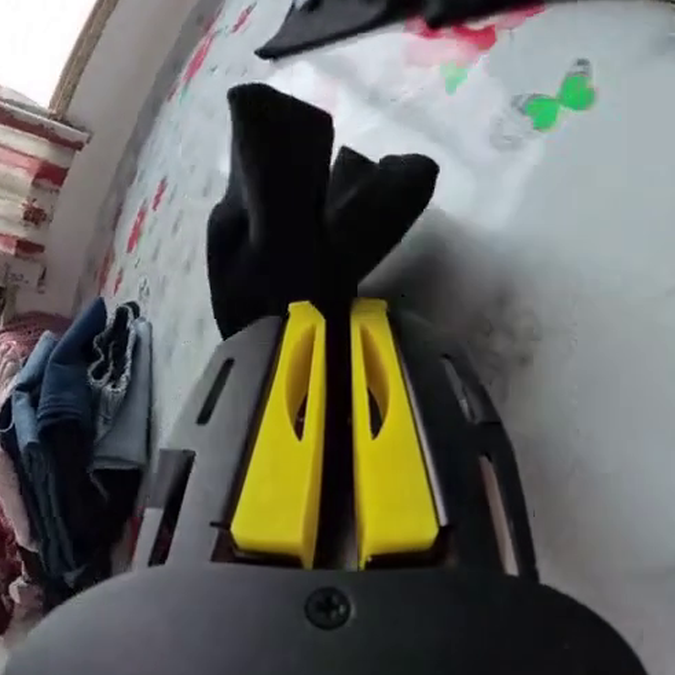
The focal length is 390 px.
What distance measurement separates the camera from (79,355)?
0.457 metres

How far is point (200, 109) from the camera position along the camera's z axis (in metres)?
0.680

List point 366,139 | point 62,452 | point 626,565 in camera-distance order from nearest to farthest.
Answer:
point 626,565
point 366,139
point 62,452

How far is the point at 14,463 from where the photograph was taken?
0.381 metres

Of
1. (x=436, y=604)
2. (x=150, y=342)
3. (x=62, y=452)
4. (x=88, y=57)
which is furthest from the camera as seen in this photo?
(x=88, y=57)

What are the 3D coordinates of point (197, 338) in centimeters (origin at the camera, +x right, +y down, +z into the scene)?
(-15.9, 0.3, 42.2)

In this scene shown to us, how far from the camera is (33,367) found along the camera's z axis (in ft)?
1.440

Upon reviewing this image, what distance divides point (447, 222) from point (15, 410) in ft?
1.747

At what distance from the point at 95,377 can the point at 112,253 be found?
0.826 meters

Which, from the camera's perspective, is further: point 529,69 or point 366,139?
point 366,139

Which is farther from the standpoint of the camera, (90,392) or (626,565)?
(90,392)

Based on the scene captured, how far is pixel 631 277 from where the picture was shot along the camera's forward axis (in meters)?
0.127

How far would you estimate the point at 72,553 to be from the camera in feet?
1.577

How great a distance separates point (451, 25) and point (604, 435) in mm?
280

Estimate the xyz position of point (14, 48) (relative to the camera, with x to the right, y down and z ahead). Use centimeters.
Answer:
(-120.0, -105.5, 85.7)

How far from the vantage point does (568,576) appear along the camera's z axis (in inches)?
4.78

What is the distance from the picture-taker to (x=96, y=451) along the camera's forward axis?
446 mm

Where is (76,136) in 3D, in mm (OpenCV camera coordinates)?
(-950, -719, 1088)

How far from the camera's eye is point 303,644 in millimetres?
43

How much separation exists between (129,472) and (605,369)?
568 millimetres

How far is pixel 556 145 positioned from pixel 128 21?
1531 mm

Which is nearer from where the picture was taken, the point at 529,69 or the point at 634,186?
the point at 634,186

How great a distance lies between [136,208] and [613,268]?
3.588 feet
